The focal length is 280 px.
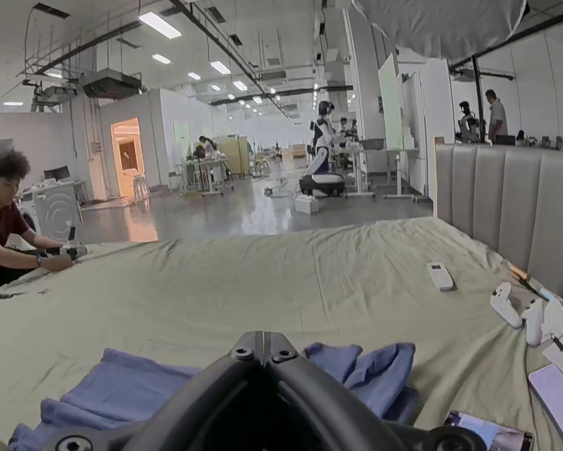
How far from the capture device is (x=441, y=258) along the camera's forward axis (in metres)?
0.786

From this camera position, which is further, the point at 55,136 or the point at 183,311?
the point at 55,136

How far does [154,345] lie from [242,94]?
7.797 meters

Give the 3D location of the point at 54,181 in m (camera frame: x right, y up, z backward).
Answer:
(-2.529, 0.473, -2.355)

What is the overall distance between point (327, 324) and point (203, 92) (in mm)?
8087

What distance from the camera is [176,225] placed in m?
3.667

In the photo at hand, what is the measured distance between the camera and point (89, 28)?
4.681m

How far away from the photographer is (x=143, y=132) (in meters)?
6.600

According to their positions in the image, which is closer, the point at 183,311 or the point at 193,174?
the point at 183,311

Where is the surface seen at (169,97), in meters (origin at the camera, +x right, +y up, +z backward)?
(-3.067, 3.555, -6.681)

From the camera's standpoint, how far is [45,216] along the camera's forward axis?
2055 mm

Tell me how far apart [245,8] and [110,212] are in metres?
6.215

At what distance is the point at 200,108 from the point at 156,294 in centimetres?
765.7

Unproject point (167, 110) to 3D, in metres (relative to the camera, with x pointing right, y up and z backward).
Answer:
(-3.058, 3.108, -6.593)

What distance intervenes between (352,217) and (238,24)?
6.858 m

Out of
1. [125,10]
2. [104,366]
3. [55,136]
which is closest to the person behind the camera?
[104,366]

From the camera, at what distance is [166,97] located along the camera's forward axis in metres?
6.549

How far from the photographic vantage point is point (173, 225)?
368.0cm

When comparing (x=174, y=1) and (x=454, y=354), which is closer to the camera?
(x=454, y=354)

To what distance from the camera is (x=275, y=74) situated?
701.3 cm

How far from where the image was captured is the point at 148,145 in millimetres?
6678

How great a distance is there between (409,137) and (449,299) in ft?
11.606

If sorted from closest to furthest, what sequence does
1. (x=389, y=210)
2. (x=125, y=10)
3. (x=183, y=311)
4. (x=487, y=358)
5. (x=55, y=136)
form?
1. (x=487, y=358)
2. (x=183, y=311)
3. (x=389, y=210)
4. (x=125, y=10)
5. (x=55, y=136)
